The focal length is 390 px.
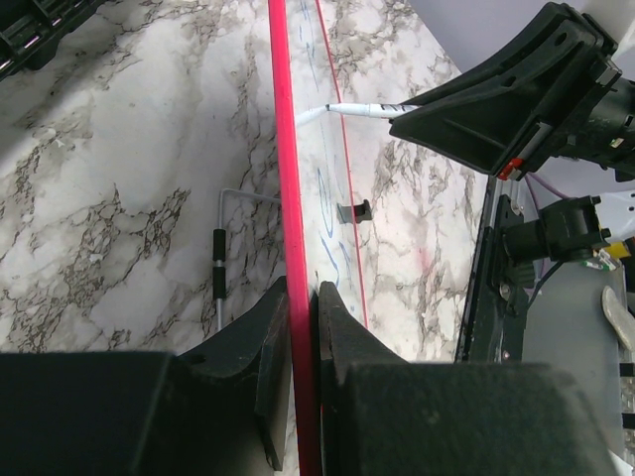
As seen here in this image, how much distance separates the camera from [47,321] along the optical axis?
0.802 feet

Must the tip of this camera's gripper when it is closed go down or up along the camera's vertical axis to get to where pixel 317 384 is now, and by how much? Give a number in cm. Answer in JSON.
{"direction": "down", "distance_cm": 2.1}

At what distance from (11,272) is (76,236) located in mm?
43

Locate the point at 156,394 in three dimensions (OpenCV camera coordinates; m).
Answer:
(-0.015, 0.014, 0.036)

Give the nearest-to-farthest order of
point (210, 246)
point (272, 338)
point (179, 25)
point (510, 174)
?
1. point (272, 338)
2. point (510, 174)
3. point (210, 246)
4. point (179, 25)

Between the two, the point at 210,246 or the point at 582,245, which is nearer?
the point at 210,246

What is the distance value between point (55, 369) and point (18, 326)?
0.857ft

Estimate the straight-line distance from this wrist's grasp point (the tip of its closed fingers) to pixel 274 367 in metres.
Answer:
0.06

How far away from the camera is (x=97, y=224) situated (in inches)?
10.89

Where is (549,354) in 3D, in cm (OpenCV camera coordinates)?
(38.8, 19.0, 65.3)

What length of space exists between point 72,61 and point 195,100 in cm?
9.6

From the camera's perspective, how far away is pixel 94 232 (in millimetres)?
274

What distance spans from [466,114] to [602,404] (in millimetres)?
762

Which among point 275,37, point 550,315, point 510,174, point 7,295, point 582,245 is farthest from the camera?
point 550,315

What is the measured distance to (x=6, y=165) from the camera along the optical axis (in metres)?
0.25

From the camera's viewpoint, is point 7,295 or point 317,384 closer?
point 317,384

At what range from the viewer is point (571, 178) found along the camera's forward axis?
0.84m

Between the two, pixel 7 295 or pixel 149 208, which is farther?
pixel 149 208

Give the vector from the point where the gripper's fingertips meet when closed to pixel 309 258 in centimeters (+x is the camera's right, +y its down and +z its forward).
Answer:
(0.3, -1.4, -2.0)

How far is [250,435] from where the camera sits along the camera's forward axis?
6.6 centimetres

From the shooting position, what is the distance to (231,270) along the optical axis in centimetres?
33.3

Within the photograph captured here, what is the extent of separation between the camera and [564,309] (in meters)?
0.74

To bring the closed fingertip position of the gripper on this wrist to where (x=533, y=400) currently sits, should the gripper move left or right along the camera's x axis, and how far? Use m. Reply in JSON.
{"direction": "right", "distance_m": 0.024}

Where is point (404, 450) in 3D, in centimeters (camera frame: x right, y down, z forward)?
(0.7, 1.6, 3.0)

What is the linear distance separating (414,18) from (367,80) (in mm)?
234

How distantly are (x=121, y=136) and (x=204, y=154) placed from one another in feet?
0.22

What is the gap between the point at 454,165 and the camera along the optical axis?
0.62 meters
